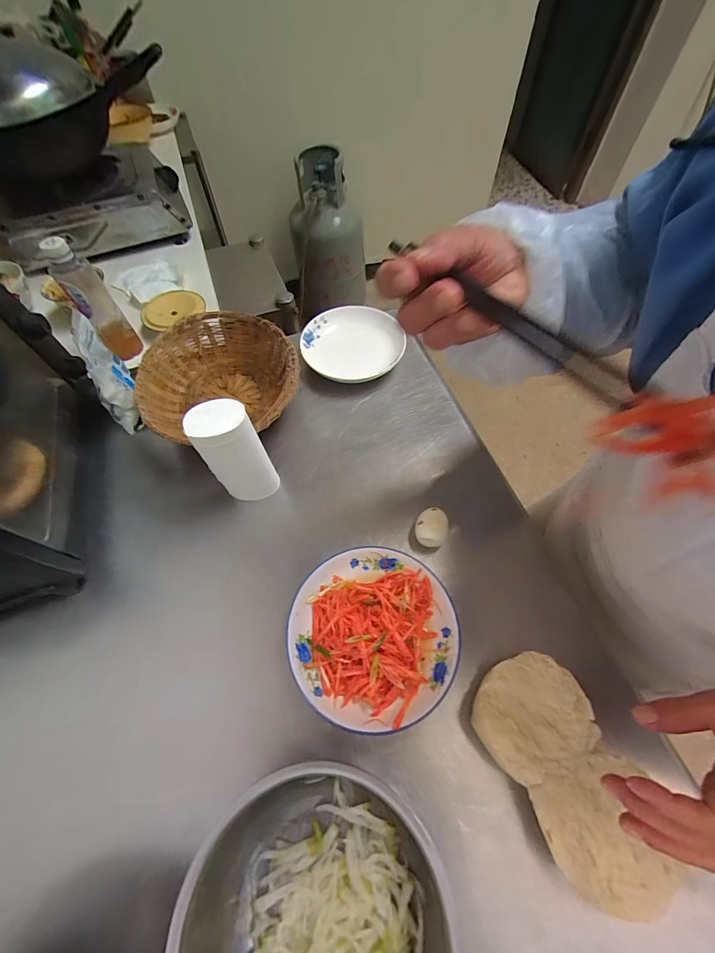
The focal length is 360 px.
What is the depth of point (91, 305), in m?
0.538
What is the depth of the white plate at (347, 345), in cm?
64.5
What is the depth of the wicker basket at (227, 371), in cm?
56.2
